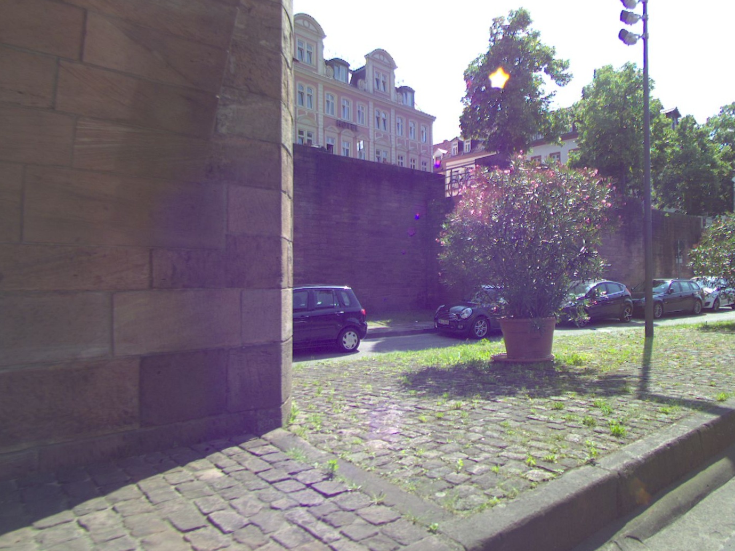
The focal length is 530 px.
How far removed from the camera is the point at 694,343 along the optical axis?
831 centimetres

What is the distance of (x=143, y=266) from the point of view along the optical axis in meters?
3.21

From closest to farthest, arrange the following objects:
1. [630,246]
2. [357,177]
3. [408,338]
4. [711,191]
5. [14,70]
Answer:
[14,70]
[408,338]
[357,177]
[630,246]
[711,191]

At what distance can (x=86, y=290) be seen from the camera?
303cm

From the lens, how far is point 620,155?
1024 inches

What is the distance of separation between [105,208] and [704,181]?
4256cm

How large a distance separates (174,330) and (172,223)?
0.63 m

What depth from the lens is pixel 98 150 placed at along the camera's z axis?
9.56 feet

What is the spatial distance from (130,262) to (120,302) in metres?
0.23

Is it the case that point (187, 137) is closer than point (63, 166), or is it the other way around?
point (63, 166)

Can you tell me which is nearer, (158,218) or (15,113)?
(15,113)

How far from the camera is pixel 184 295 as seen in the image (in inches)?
132

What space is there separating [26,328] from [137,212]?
815 mm

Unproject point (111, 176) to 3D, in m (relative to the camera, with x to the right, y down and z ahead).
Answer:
(-1.42, -0.53, 3.00)

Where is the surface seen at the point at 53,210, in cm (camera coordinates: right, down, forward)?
(-167, -33, 290)

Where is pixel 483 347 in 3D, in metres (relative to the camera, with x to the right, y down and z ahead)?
(2.04, 1.20, 9.15)

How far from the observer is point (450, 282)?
7.13 m

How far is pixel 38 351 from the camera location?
9.44 feet

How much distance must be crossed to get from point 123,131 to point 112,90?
207 mm

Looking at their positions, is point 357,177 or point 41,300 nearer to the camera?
point 41,300

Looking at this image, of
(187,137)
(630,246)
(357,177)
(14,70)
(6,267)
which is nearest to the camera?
(14,70)

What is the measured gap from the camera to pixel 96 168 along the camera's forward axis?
294 centimetres

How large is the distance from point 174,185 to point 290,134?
1133mm
